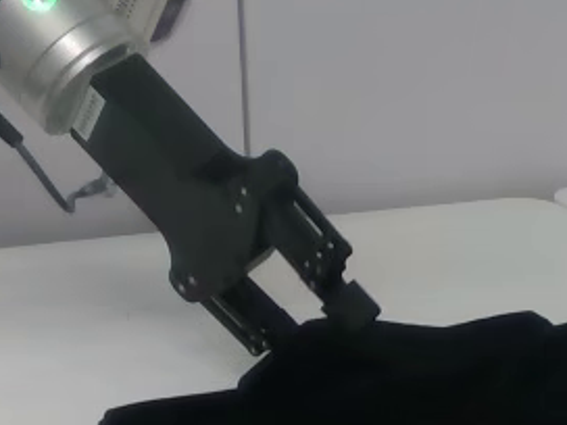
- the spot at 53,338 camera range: 25.3 inches
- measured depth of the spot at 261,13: 32.6 inches
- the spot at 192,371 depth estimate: 23.4 inches
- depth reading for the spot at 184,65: 32.4 inches
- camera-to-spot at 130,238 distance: 32.0 inches
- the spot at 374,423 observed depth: 20.2 inches
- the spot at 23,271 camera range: 29.5 inches
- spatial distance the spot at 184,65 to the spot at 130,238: 4.5 inches
